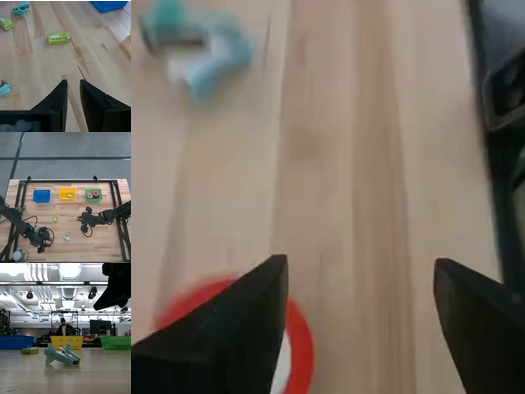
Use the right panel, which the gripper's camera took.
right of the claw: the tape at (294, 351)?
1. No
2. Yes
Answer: 1
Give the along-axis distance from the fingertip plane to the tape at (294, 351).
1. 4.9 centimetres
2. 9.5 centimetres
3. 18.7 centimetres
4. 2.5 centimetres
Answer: 4
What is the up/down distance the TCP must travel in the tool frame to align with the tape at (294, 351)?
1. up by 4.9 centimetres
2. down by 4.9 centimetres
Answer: 2
